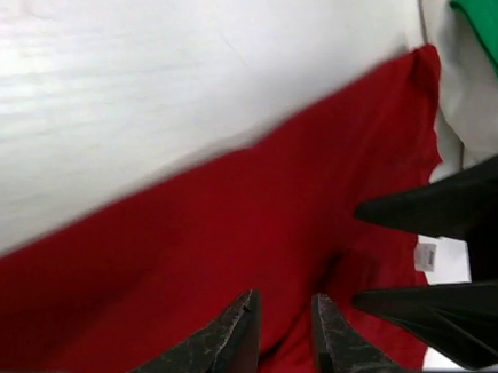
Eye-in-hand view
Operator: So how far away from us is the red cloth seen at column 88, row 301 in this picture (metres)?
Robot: 0.147 m
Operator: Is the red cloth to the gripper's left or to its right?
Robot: left
